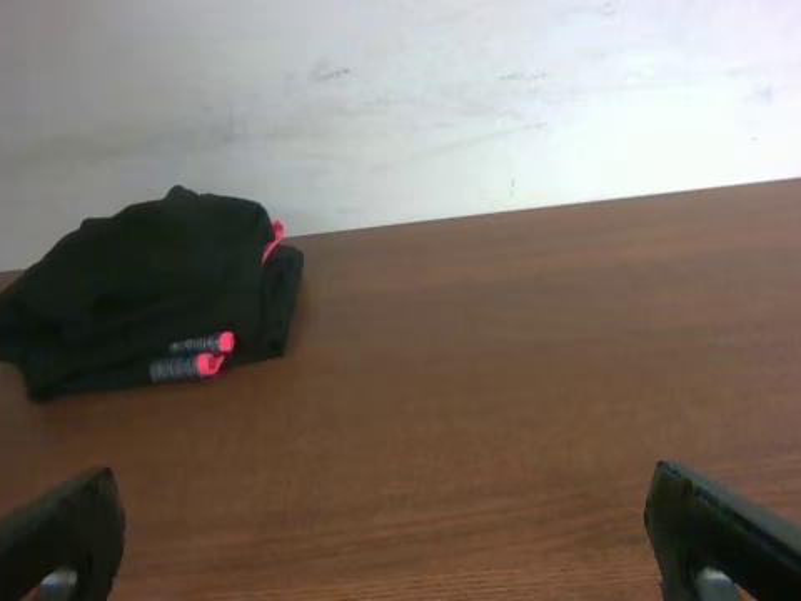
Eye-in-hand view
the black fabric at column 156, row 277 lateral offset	7.0 inches to the left
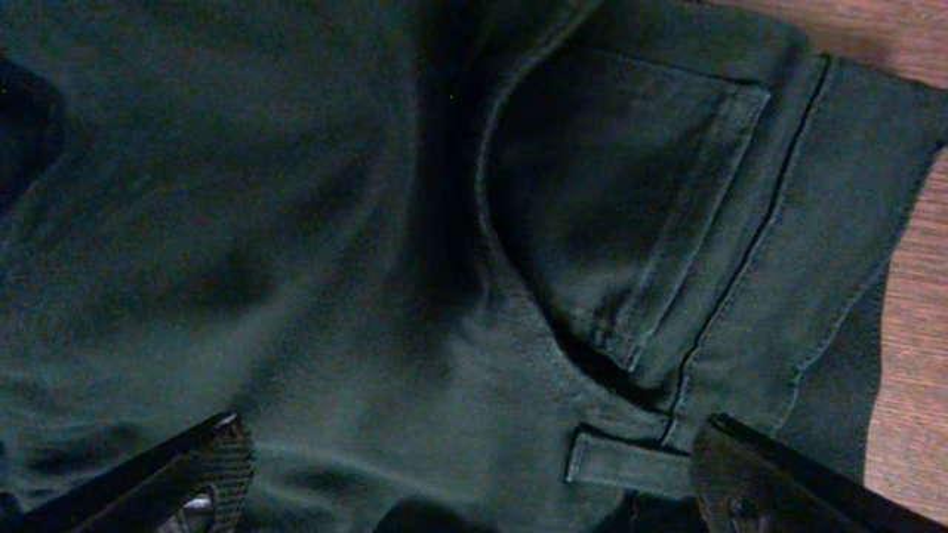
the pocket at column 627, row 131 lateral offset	1.6 inches to the right
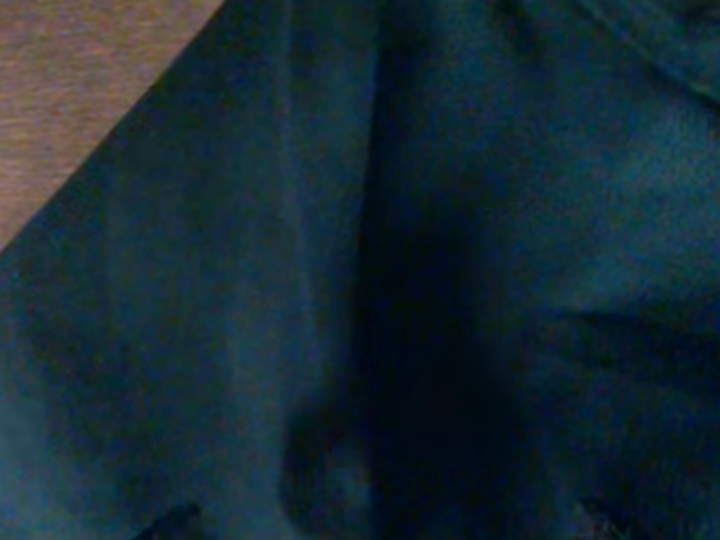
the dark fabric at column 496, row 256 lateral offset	0.8 inches to the right
